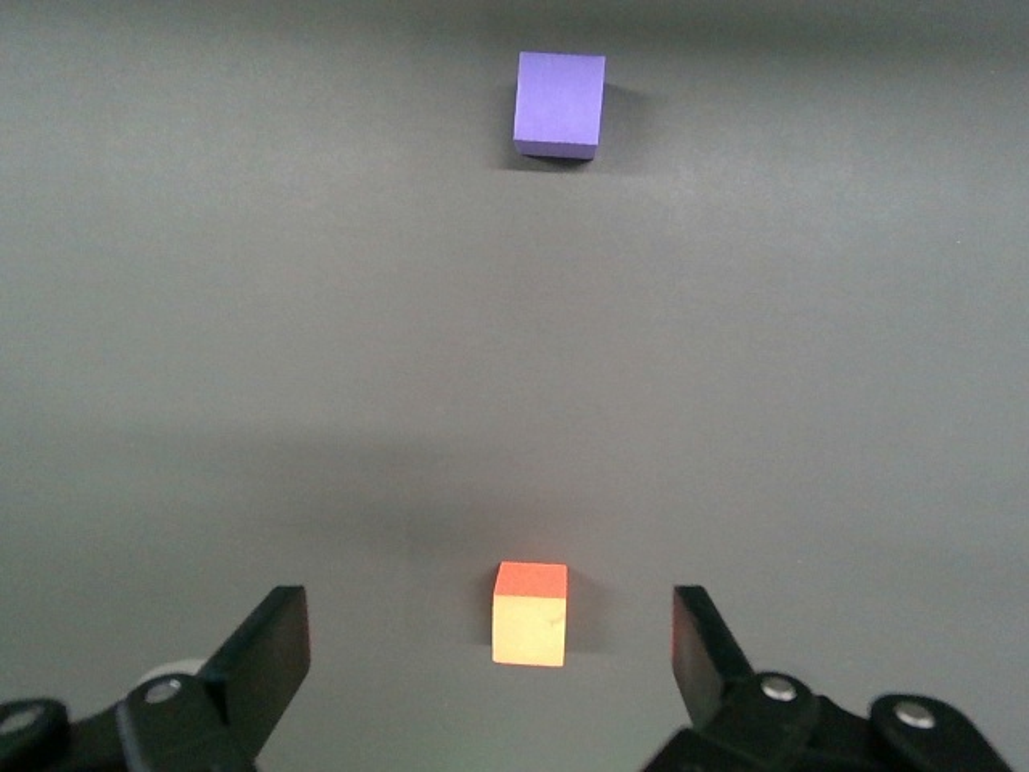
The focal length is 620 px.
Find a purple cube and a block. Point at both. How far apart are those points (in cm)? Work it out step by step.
Purple cube: at (558, 100), depth ≈ 44.6 cm
Block: at (531, 594), depth ≈ 51.3 cm
Offset across the image ≈ 37.8 cm
Depth offset = 51.3 − 44.6 = 6.7 cm
Total distance = √(offset across the image² + depth offset²) = √(37.8² + 6.7²) = 38.4 cm
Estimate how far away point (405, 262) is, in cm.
52.5
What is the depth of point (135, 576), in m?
0.596
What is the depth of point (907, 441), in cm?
52.0
